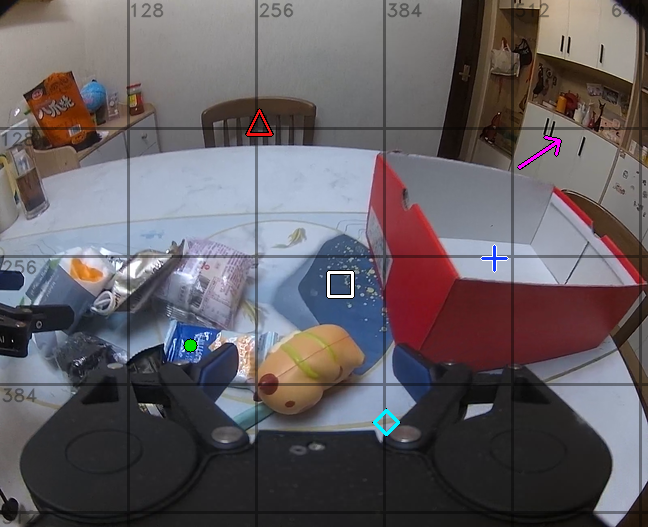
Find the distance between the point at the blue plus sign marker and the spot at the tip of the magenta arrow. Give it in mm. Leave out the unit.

2113

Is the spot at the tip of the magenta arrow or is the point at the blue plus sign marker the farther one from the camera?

spot at the tip of the magenta arrow

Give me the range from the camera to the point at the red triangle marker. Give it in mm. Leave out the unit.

1100

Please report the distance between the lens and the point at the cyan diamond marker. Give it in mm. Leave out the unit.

197

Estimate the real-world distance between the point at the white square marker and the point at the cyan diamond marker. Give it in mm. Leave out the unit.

148

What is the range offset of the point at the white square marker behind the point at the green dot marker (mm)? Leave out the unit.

90

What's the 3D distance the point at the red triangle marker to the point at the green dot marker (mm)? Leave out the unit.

1128

